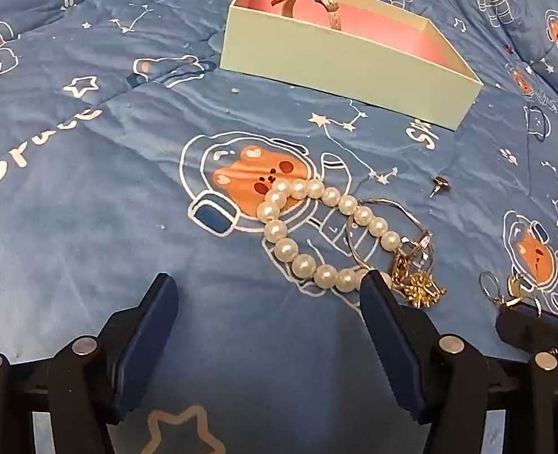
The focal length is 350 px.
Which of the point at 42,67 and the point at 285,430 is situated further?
the point at 42,67

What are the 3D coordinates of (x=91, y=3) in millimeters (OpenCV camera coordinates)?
(-176, -203, 239)

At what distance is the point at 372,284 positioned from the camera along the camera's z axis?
111mm

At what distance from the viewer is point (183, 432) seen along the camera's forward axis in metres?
0.093

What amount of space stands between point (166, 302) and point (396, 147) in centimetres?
17.5

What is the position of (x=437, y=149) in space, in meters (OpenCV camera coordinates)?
(0.115, -0.053, 0.228)

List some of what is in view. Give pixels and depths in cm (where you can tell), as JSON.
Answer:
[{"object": "watch", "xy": [307, 0]}, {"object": "pale green box", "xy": [344, 63], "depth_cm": 21.9}, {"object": "pearl bracelet", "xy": [317, 232]}, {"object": "gold star charm", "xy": [421, 287], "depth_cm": 15.0}]

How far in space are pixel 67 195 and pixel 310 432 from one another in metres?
0.132

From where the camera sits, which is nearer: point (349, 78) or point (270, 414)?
point (270, 414)

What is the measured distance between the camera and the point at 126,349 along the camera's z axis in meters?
0.076

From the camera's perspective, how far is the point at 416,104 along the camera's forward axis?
0.241 meters

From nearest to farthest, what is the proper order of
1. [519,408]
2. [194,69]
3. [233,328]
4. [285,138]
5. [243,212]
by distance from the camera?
[519,408]
[233,328]
[243,212]
[285,138]
[194,69]

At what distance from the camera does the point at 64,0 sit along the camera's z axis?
0.743 feet

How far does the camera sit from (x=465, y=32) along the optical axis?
0.412m

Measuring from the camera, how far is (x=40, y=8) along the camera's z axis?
0.204m

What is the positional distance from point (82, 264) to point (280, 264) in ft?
0.256

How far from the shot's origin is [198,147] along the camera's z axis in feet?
0.555

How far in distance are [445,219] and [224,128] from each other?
5.44 inches
